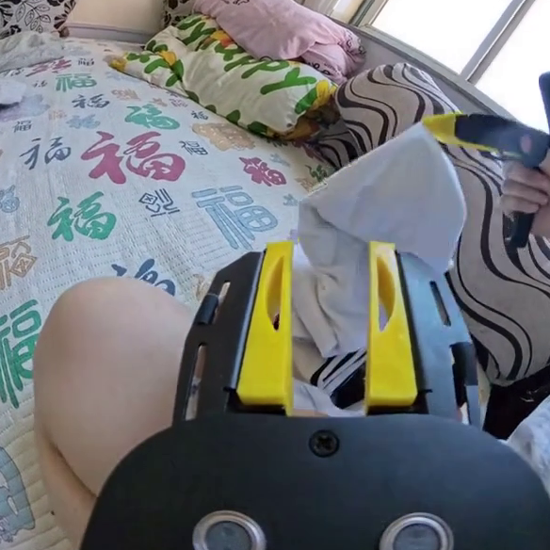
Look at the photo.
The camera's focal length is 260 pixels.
A string stretched from pixel (264,185) to pixel (265,355) would measure six hundred ten millimetres.
Depth-wise, of pixel (363,60) and pixel (293,109), the nearer is pixel (293,109).
Seen from the camera, pixel (264,185) lies at a depth of six hundred thirty-five millimetres.
